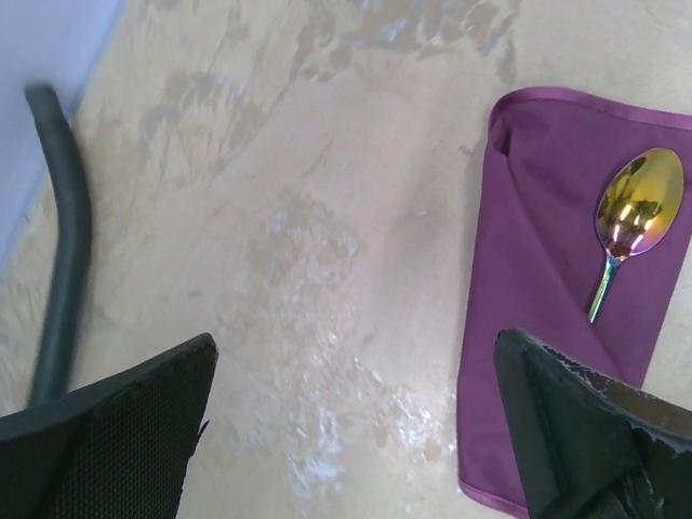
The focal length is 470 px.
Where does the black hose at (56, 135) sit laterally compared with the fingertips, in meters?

Looks like 0.270 m left.

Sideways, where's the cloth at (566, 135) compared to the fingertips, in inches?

Roughly 4.6 in right for the cloth at (566, 135).

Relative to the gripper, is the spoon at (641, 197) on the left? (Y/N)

N

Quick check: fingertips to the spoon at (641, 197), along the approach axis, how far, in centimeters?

13.2 cm from the fingertips.

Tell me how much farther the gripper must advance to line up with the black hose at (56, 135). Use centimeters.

Something like 26.0 cm.

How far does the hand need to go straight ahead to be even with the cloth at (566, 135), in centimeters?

16.3 cm in the pointing direction.

